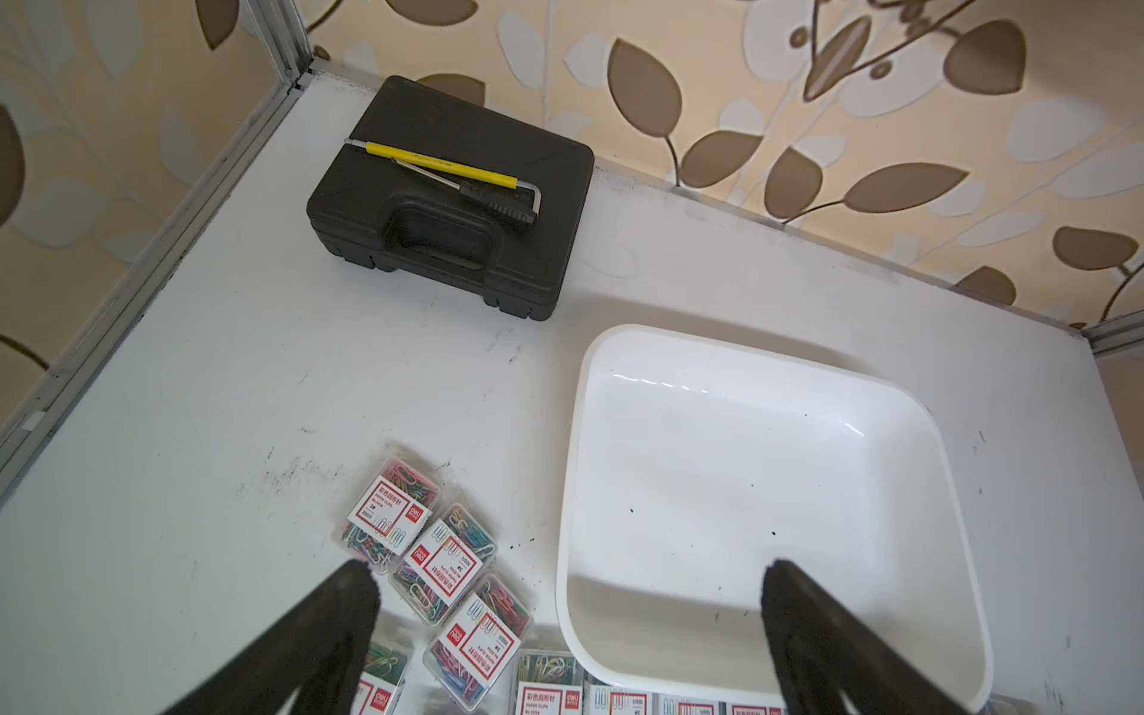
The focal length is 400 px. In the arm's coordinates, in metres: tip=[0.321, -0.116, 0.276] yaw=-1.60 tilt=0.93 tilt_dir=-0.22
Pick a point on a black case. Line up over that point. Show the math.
Black case: at (387, 219)
Spot straight below the gripper: (494, 562)
Offset right in the picture ≈ -0.118 m
Offset up in the picture ≈ 0.259 m
Picture right, in the arm's axes = (cos(yaw), sin(yaw)) = (cos(-1.60), sin(-1.60)) = (-0.029, -1.000)
Picture up, in the arm's axes = (-sin(yaw), cos(yaw)) = (1.000, -0.029)
Move = offset right × picture right + offset up × picture up = -0.118 × (-0.029, -1.000) + 0.259 × (1.000, -0.029) = (0.262, 0.110) m
New position = tip + move = (0.321, -0.116) + (0.262, 0.110) = (0.583, -0.006) m
Distance to move = √(0.262² + 0.110²) = 0.284 m
Lined up already (within 0.02 m)? 0.284 ≥ 0.02, so no
